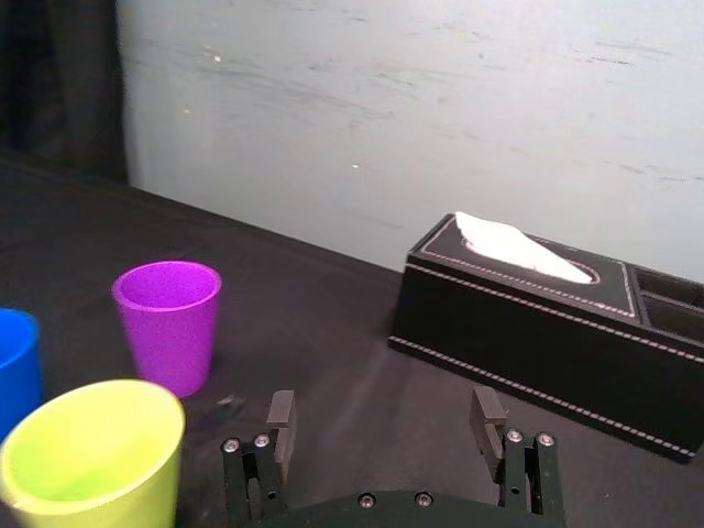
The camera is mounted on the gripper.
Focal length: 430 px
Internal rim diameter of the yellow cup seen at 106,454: 6.1 cm
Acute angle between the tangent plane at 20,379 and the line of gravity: 8 degrees
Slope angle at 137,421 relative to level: 80 degrees
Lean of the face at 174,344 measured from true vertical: 7 degrees
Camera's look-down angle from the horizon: 27 degrees
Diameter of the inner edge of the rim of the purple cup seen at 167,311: 6.3 cm
